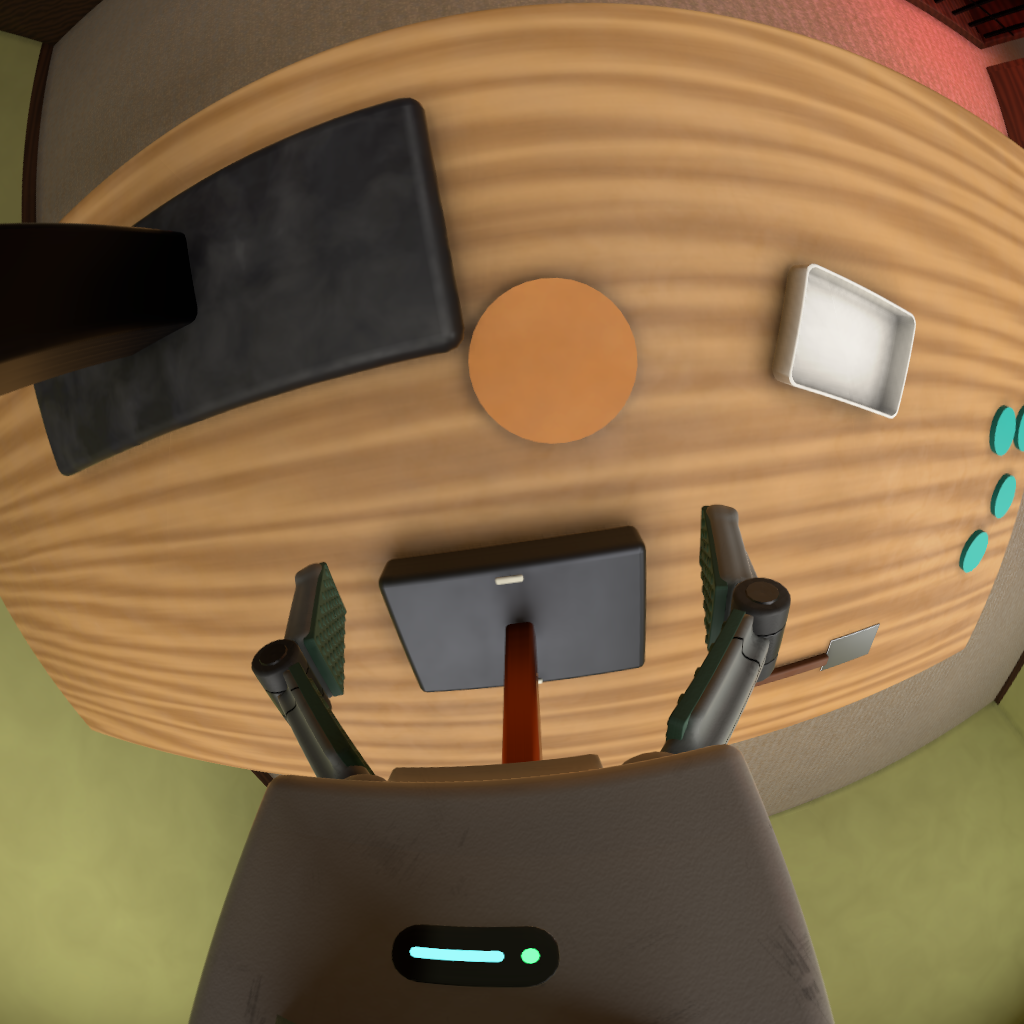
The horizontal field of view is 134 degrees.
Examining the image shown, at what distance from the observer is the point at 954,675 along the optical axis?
66.72 inches

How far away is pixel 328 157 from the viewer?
0.693 feet

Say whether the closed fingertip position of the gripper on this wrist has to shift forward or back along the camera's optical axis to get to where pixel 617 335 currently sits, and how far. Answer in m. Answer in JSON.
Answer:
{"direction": "forward", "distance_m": 0.127}

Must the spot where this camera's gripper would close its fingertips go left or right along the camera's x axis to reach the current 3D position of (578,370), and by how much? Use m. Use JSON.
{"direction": "right", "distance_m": 0.047}

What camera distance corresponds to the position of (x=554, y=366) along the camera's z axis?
295 millimetres

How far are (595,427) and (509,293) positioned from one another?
114 millimetres

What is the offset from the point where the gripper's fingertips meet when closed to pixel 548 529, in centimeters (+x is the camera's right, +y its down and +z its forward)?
(3.0, -0.4, 20.7)

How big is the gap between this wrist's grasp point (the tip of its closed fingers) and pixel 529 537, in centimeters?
21.1

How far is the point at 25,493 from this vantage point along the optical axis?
34.9 centimetres

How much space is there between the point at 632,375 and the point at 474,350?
0.11m

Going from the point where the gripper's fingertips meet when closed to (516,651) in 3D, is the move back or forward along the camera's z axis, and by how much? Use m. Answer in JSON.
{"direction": "forward", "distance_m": 0.169}

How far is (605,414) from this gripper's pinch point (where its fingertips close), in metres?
0.19

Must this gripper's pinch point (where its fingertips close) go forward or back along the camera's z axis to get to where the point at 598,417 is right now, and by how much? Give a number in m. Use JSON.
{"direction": "forward", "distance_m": 0.153}

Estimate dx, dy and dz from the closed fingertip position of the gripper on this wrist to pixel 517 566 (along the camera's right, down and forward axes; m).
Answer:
(0.004, 0.023, 0.178)

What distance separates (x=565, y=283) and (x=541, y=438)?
0.11 m

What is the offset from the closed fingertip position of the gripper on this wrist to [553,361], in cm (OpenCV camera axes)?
(2.9, -12.4, 13.6)

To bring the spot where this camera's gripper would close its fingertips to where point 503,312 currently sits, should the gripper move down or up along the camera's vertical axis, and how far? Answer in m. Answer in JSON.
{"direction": "up", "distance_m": 0.155}

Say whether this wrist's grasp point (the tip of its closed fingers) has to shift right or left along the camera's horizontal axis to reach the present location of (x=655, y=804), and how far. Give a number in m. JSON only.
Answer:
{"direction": "right", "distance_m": 0.018}

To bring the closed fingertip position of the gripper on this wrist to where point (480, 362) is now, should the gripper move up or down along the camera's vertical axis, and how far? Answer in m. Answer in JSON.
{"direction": "up", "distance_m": 0.123}

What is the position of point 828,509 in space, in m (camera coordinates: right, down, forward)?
(0.312, -0.002, 0.355)
